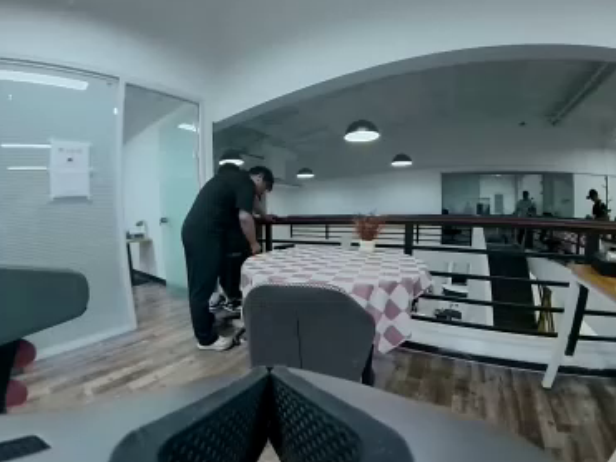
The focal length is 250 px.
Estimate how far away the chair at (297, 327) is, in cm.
77.3
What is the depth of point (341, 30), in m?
1.731
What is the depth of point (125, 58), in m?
1.905
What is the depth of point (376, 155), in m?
5.886
